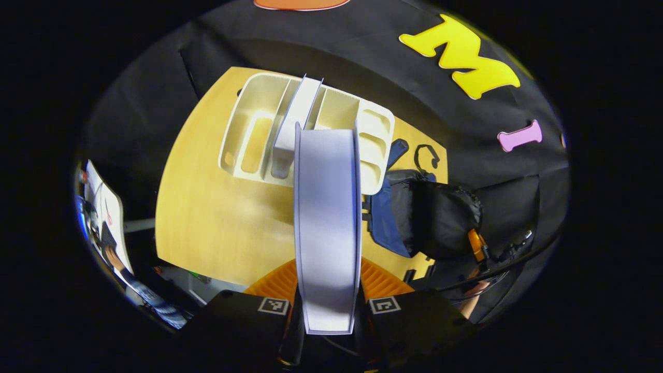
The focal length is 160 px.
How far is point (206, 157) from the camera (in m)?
0.329
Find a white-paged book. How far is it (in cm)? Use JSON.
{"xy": [328, 185], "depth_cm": 9.0}
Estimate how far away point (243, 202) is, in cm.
36.8
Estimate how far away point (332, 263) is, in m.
0.088
